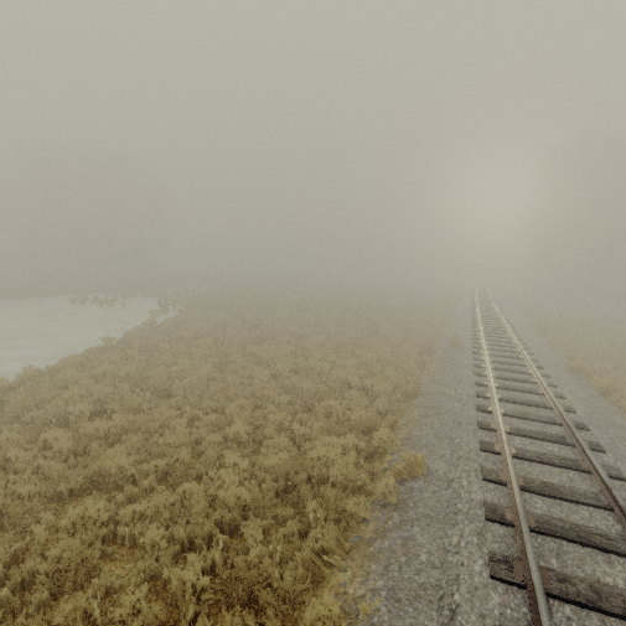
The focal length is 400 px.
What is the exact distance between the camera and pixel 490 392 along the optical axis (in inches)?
482

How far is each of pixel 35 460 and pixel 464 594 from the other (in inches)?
317

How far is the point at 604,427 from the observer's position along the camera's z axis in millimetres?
10709

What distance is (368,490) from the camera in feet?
25.6

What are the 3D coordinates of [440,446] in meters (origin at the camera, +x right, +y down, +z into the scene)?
(2.80, 2.97, 8.96)

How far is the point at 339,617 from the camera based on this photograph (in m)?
4.58

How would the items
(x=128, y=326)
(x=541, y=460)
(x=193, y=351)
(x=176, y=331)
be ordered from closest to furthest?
(x=541, y=460)
(x=193, y=351)
(x=176, y=331)
(x=128, y=326)

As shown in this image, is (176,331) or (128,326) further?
(128,326)

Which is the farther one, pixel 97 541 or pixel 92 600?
pixel 97 541

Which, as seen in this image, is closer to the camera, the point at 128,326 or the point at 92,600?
the point at 92,600

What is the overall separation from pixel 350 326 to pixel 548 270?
33.5 m

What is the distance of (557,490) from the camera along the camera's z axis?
23.5 feet

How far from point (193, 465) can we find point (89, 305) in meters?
28.2

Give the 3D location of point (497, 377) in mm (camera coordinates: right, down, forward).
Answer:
(6314, 2223, 13975)

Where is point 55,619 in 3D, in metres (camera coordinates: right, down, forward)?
(-2.90, 3.43, 4.36)

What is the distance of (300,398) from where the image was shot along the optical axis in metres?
11.4

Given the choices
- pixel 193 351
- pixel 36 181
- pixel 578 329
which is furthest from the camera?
pixel 36 181
